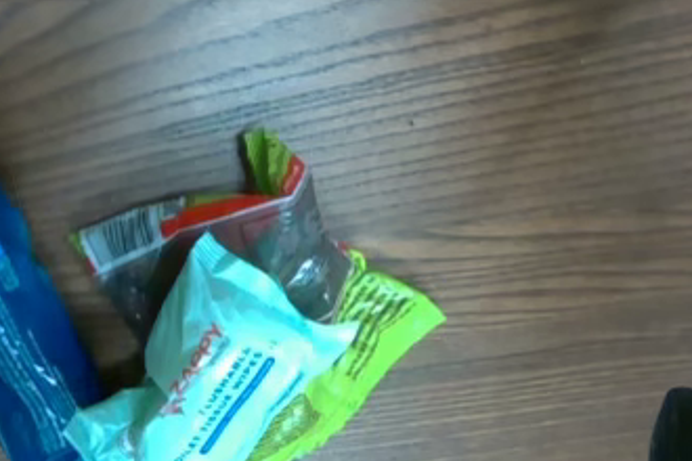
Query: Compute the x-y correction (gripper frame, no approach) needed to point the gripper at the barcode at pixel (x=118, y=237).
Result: 7.3 centimetres to the left; 8.4 centimetres down
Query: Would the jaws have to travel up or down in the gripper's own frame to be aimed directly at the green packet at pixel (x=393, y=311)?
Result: down
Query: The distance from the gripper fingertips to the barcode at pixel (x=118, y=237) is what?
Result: 22.2 centimetres
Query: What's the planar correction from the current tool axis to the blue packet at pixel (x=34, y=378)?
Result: 10.3 centimetres to the left; 12.6 centimetres down
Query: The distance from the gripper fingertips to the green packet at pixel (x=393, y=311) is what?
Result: 25.7 centimetres
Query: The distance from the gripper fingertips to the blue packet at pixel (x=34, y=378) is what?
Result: 22.1 centimetres
